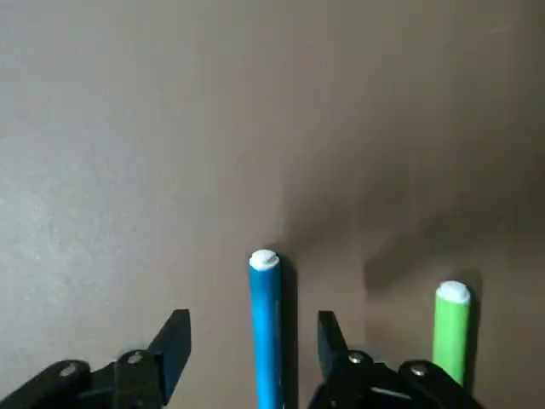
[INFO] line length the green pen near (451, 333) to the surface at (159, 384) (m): 0.140
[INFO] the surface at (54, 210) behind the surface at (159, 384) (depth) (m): 0.065
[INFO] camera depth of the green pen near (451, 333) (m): 0.166
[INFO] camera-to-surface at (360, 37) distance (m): 0.141
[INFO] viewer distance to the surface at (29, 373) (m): 0.208
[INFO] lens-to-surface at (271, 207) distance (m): 0.165
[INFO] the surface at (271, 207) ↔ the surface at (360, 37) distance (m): 0.086
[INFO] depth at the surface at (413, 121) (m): 0.148
